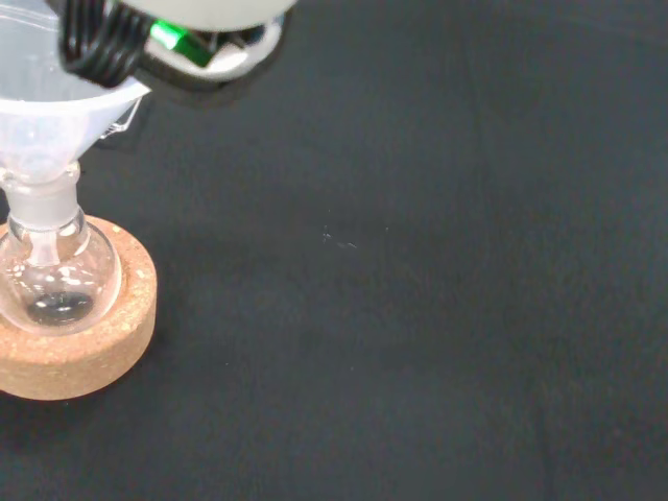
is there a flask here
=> Yep.
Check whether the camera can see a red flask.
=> Nope.
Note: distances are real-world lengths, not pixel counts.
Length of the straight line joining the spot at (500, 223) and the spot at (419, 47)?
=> 0.201 m.
